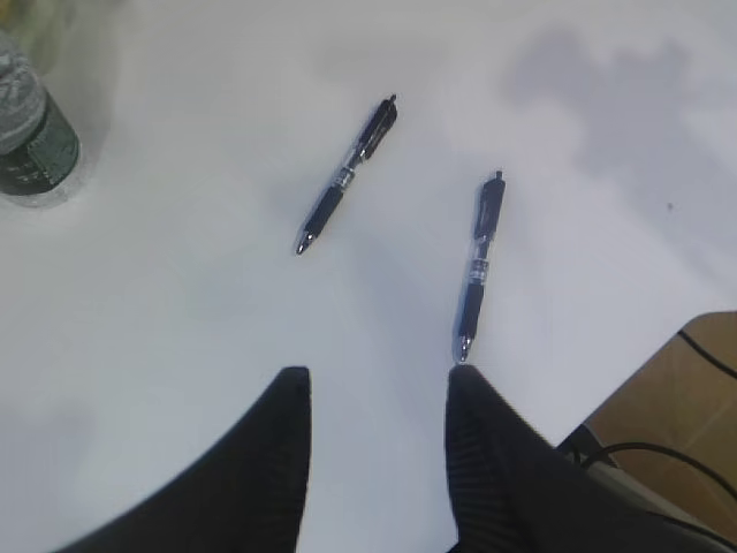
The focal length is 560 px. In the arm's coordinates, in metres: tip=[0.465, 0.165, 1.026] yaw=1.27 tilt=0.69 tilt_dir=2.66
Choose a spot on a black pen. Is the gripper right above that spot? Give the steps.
Black pen: pixel (385, 115)
Where the gripper would land: (312, 428)
Offset right in the picture ~ 0.044 m
Offset up in the picture ~ 0.223 m
Picture right, in the arm's axes = (cos(yaw), sin(yaw)) = (cos(1.27), sin(1.27)) = (0.296, 0.955)
Picture up, in the arm's axes = (-sin(yaw), cos(yaw)) = (-0.955, 0.296)
Move = offset right * picture right + offset up * picture up = 0.044 * (0.296, 0.955) + 0.223 * (-0.955, 0.296) = (-0.200, 0.108) m
Target = tip + move = (0.465, 0.165) + (-0.200, 0.108) = (0.265, 0.273) m
Distance to move = sqrt((-0.200)**2 + 0.108**2) = 0.227 m
Lined up (within 0.02 m)? 0.227 >= 0.02, so no
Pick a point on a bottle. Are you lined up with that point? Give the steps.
Bottle: pixel (39, 143)
Where the gripper would land: (312, 428)
Offset right in the picture ~ -0.160 m
Offset up in the picture ~ 0.147 m
Picture right, in the arm's axes = (cos(yaw), sin(yaw)) = (cos(1.27), sin(1.27)) = (0.296, 0.955)
Picture up, in the arm's axes = (-sin(yaw), cos(yaw)) = (-0.955, 0.296)
Move = offset right * picture right + offset up * picture up = -0.160 * (0.296, 0.955) + 0.147 * (-0.955, 0.296) = (-0.188, -0.109) m
Target = tip + move = (0.465, 0.165) + (-0.188, -0.109) = (0.277, 0.056) m
Distance to move = sqrt((-0.188)**2 + (-0.109)**2) = 0.217 m
Lined up (within 0.02 m)? 0.217 >= 0.02, so no
